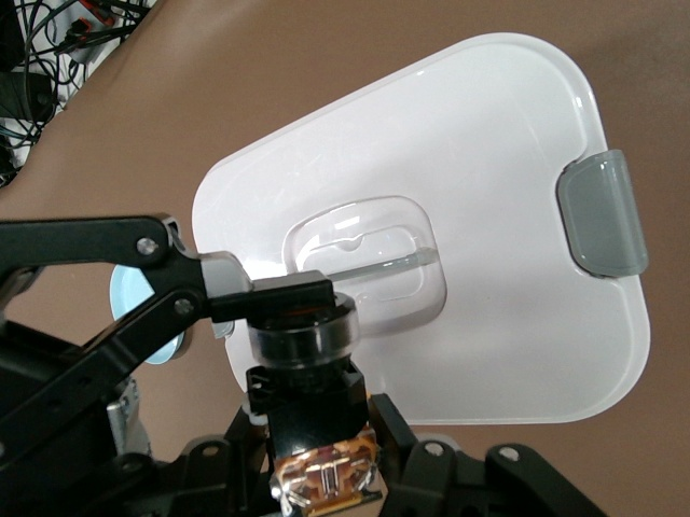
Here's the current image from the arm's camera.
1. Out of the spot at pixel (25, 30) and the spot at pixel (176, 64), which one is the farther away? Use a full sentence.
Between the spot at pixel (25, 30) and the spot at pixel (176, 64), the one lying at greater depth is the spot at pixel (25, 30).
2. Out of the spot at pixel (553, 74) and the spot at pixel (27, 418), which one is the farther away? Use a full sentence.
Between the spot at pixel (553, 74) and the spot at pixel (27, 418), the one lying at greater depth is the spot at pixel (553, 74).
3. Out of the spot at pixel (234, 413) and the spot at pixel (316, 52), which one is the farther away? Use a full sentence.
Between the spot at pixel (234, 413) and the spot at pixel (316, 52), the one lying at greater depth is the spot at pixel (234, 413).
4. how far away is the spot at pixel (344, 415) from the camera in this shot
Give it in centimetres. Use a full sentence.
The distance from the camera to the spot at pixel (344, 415) is 12.6 cm.
5. Could you work out the distance between the spot at pixel (316, 52) and the spot at pixel (234, 413)? Give it in centimetres. Use a full sentence.
The direct distance between the spot at pixel (316, 52) and the spot at pixel (234, 413) works out to 51.7 cm.
